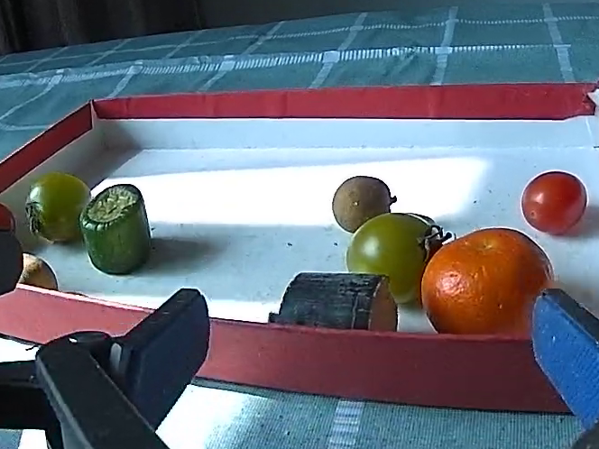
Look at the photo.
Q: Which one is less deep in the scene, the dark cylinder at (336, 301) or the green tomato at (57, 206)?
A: The dark cylinder
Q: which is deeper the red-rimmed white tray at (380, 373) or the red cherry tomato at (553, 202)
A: The red cherry tomato
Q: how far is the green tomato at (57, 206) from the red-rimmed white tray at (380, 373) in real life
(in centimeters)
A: 18.7 cm
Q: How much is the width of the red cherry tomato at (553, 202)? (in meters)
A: 0.027 m
